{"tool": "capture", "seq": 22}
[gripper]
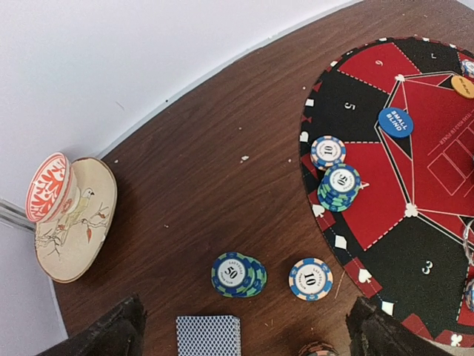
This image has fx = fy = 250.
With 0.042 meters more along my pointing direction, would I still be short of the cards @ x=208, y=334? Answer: Yes.
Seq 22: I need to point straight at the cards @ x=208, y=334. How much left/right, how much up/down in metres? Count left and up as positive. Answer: +0.036, -0.133
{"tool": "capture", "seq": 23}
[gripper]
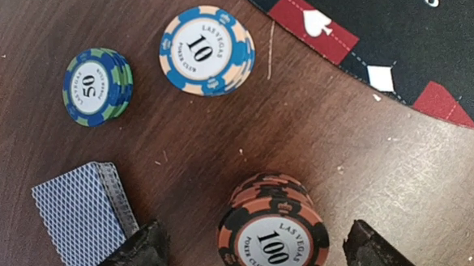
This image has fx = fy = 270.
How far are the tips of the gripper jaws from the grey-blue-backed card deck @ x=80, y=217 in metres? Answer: 0.102
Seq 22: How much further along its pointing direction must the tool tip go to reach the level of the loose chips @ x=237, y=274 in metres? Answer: 0.104
